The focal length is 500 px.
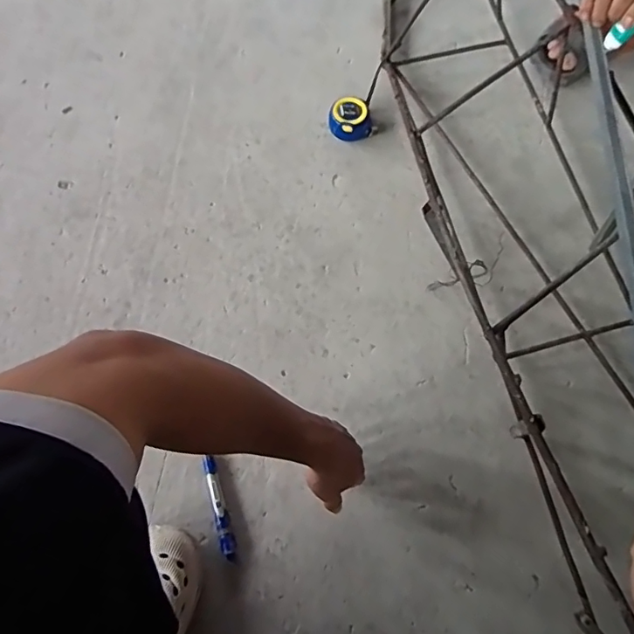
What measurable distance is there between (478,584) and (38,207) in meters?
0.857

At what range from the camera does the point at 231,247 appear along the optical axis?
80.7cm

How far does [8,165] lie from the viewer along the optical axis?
2.812ft

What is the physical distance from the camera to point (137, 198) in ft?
2.742

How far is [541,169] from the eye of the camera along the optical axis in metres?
0.825

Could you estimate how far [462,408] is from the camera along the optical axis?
707 millimetres

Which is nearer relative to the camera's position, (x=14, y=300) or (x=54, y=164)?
(x=14, y=300)

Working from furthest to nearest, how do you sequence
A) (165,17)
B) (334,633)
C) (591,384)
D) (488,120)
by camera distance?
1. (165,17)
2. (488,120)
3. (591,384)
4. (334,633)

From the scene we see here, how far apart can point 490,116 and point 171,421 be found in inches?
31.38

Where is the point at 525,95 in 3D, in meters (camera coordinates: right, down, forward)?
(0.363, -0.385, 0.876)

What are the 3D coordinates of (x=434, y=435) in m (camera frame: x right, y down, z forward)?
(0.162, 0.164, 0.696)

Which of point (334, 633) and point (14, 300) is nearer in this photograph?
point (334, 633)

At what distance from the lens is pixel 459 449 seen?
68.6 centimetres

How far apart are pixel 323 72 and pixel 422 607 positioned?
875 millimetres

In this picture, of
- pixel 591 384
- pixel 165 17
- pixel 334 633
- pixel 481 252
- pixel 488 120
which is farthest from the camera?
pixel 165 17

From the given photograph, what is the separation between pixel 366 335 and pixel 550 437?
29.7 centimetres

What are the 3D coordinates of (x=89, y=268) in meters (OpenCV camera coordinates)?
(-0.359, -0.077, 0.794)

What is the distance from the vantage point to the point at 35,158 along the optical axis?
86.1 centimetres

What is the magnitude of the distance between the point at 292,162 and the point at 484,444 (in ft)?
1.784

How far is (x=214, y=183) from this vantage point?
84.8 cm

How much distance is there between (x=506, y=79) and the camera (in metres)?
0.889

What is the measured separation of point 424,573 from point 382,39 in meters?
0.889

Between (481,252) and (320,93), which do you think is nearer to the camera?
(481,252)
